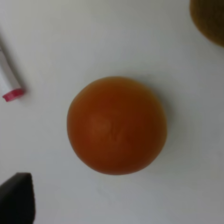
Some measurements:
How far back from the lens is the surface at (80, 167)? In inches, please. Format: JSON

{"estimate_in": 8.9}

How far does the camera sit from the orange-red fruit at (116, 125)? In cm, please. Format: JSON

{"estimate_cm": 16.0}

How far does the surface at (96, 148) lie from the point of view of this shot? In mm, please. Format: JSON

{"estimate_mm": 164}

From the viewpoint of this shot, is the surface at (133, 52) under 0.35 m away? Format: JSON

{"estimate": true}

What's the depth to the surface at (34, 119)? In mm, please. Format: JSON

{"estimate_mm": 223}

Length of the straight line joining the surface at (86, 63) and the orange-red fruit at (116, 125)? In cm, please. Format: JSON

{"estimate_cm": 6.8}

